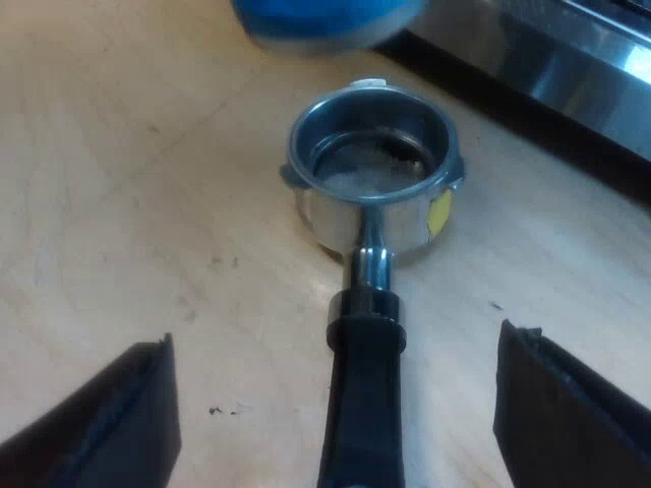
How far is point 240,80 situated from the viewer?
29.1 cm

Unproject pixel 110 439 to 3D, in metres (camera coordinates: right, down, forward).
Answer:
(-0.029, 0.024, 0.081)

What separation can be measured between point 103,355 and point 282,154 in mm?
110

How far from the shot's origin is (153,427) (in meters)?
0.100

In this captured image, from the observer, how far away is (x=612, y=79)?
0.228 m

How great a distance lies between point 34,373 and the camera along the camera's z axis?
21.0 centimetres

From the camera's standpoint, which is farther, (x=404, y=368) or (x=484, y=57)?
(x=484, y=57)

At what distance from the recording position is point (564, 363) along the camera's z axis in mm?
97

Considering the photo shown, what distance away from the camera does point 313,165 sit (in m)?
0.235

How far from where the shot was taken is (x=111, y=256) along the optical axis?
0.774 feet

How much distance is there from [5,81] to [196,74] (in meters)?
0.086

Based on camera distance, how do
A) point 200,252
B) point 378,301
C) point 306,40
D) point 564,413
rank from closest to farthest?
point 564,413
point 306,40
point 378,301
point 200,252

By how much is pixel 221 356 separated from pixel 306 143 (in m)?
0.083

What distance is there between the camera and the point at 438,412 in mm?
206

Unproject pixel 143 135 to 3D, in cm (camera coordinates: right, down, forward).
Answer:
(-8.2, -5.2, 27.0)

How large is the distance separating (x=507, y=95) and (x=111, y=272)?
0.578 feet

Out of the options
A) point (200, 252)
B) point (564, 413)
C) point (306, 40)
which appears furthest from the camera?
point (200, 252)

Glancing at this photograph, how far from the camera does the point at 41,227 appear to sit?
9.54 inches

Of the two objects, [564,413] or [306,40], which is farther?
[306,40]

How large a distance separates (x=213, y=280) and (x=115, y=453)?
0.150m

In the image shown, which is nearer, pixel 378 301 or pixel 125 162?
pixel 378 301

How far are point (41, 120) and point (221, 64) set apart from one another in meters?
0.084

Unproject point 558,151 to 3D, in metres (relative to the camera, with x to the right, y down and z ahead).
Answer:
(0.097, -0.045, 0.271)
